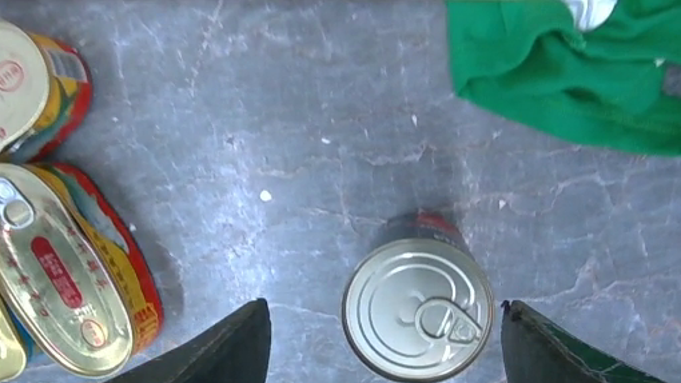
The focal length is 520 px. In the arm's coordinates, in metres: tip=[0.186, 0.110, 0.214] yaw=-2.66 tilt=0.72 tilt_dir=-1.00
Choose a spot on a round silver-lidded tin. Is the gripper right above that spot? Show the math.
Round silver-lidded tin: pixel (419, 302)
Going straight down, the gripper lands at: (401, 260)
Offset right in the picture ≈ 0.008 m
Offset up in the picture ≈ -0.021 m
Picture right, in the arm's axes = (cos(yaw), sin(yaw)) = (cos(-2.66), sin(-2.66)) = (-0.886, -0.463)
Picture up, in the arm's axes = (-sin(yaw), cos(yaw)) = (0.463, -0.886)
Move = offset right · picture right + offset up · picture up = 0.008 · (-0.886, -0.463) + (-0.021) · (0.463, -0.886) = (-0.017, 0.015) m
New position = tip + move = (0.186, 0.110) + (-0.017, 0.015) = (0.169, 0.125) m
Length of the move = √((-0.017)² + 0.015²) = 0.023 m
Lined up (within 0.02 m)? 0.023 ≥ 0.02, so no
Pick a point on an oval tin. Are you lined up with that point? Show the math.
Oval tin: pixel (54, 282)
Going straight down, the gripper lands at: (401, 260)
Offset right in the picture ≈ -0.227 m
Offset up in the picture ≈ -0.028 m
Picture right, in the arm's axes = (cos(yaw), sin(yaw)) = (cos(-2.66), sin(-2.66)) = (-0.886, -0.463)
Picture up, in the arm's axes = (-sin(yaw), cos(yaw)) = (0.463, -0.886)
Move = offset right · picture right + offset up · picture up = -0.227 · (-0.886, -0.463) + (-0.028) · (0.463, -0.886) = (0.188, 0.130) m
New position = tip + move = (0.186, 0.110) + (0.188, 0.130) = (0.374, 0.240) m
Length of the move = √(0.188² + 0.130²) = 0.229 m
Lined up (within 0.02 m)? 0.229 ≥ 0.02, so no
